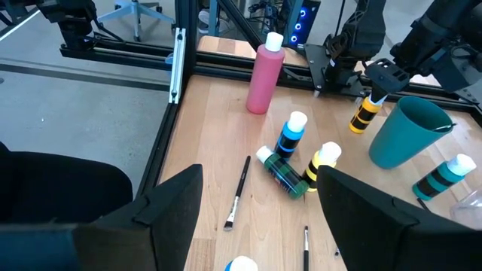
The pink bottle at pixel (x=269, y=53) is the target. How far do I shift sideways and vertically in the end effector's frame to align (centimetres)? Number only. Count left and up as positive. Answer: (-4.0, 3.6)
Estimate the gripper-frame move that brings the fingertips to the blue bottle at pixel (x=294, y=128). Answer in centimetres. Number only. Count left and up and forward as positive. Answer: (-7.3, -7.1, 26.6)
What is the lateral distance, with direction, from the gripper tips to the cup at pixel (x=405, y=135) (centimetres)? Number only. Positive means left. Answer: -25.6
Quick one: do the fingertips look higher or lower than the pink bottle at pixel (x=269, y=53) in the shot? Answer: Lower
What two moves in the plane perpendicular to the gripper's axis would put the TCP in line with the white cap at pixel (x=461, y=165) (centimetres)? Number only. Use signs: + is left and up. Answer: (-32.3, -11.8)
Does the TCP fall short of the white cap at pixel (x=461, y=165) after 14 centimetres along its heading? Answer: Yes
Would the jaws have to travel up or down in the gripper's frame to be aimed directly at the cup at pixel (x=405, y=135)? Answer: down
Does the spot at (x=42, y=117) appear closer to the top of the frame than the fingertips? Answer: Yes
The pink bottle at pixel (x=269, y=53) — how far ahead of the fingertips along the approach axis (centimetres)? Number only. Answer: 34.4
